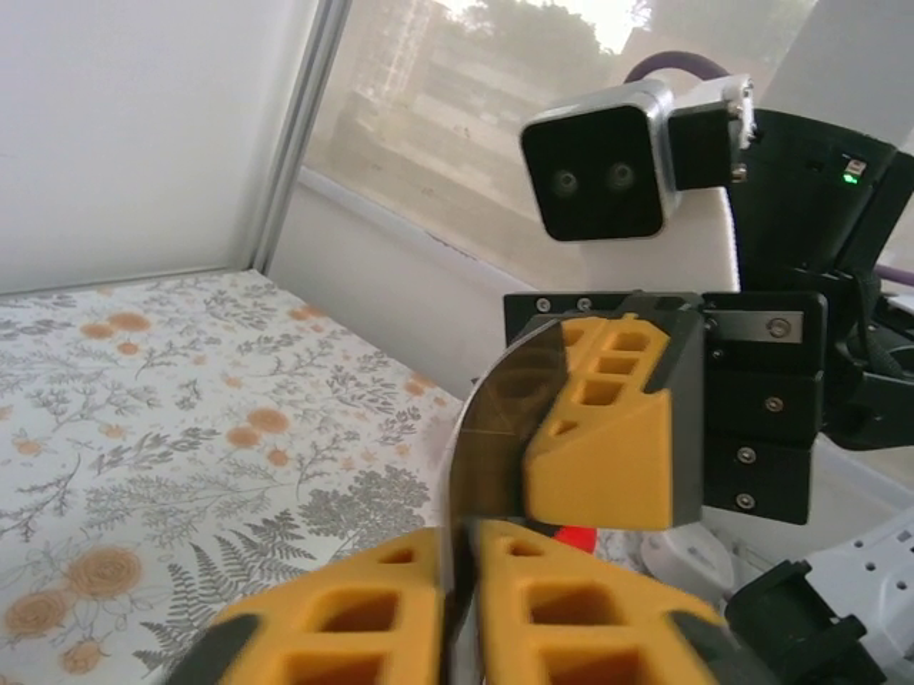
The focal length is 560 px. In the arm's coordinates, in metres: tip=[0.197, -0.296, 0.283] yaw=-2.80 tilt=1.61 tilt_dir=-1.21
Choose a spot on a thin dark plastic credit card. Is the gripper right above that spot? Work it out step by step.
Thin dark plastic credit card: pixel (494, 421)
Where the gripper would land: (462, 552)
Gap right in the picture ≈ 0.001 m
Gap up in the picture ≈ 0.025 m
Picture right, in the arm's axes = (cos(yaw), sin(yaw)) = (cos(-2.80), sin(-2.80)) = (-0.942, -0.335)
Picture up, in the arm's axes = (-sin(yaw), cos(yaw)) = (0.335, -0.942)
Move = gap right × picture right + gap up × picture up = 0.001 × (-0.942, -0.335) + 0.025 × (0.335, -0.942) = (0.007, -0.024) m
Goal = tip + move = (0.197, -0.296) + (0.007, -0.024) = (0.204, -0.320) m
Length of the move = √(0.007² + (-0.024)²) = 0.025 m
Lined up (within 0.02 m)? 0.025 ≥ 0.02, so no
